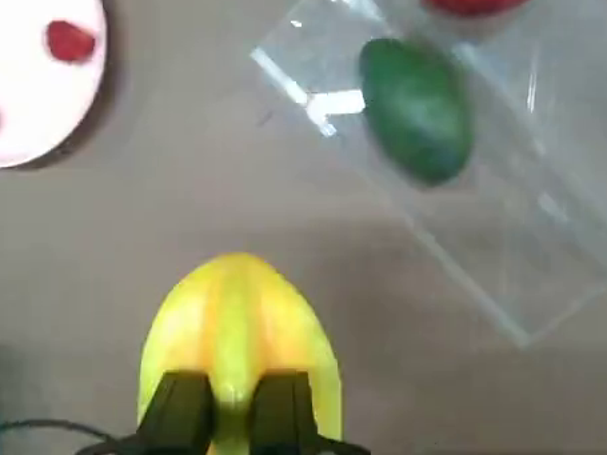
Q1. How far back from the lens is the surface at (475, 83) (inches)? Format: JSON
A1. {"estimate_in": 15.0}

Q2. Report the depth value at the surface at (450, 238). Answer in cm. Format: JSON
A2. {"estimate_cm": 39.9}

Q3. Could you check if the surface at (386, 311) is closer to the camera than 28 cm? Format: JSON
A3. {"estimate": false}

